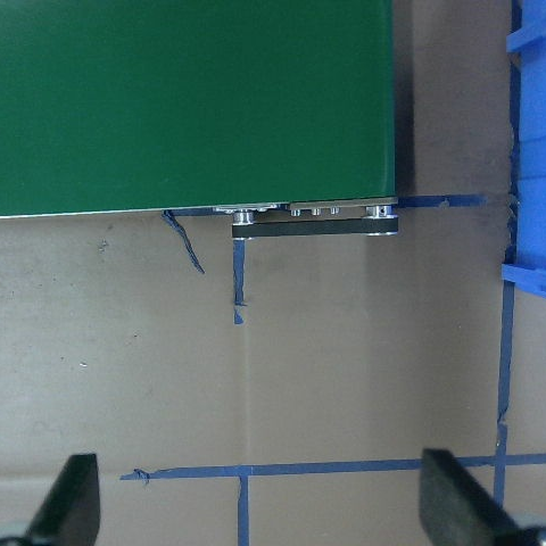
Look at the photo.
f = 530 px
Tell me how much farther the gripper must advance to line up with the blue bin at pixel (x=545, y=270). 244 millimetres.
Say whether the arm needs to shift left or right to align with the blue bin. Right.
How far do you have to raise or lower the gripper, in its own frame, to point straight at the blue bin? 38 millimetres up.
